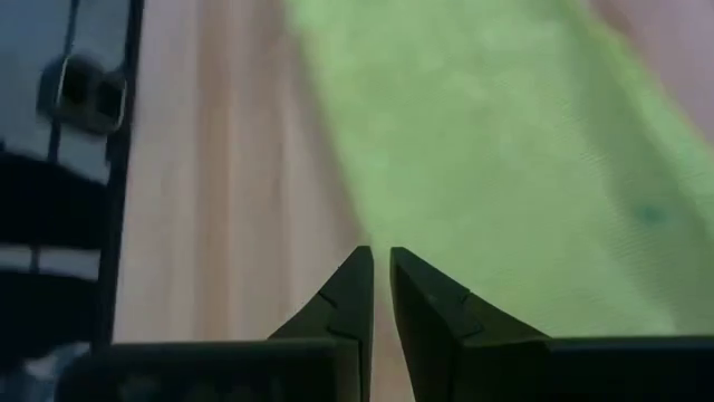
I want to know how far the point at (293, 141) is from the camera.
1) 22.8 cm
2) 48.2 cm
1
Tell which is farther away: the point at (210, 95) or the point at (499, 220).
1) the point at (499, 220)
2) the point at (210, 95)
2
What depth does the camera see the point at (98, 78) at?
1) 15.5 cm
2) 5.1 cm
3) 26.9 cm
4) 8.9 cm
3
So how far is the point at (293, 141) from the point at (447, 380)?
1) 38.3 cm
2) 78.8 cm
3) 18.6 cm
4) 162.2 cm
3
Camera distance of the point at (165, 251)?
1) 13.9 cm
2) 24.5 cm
2
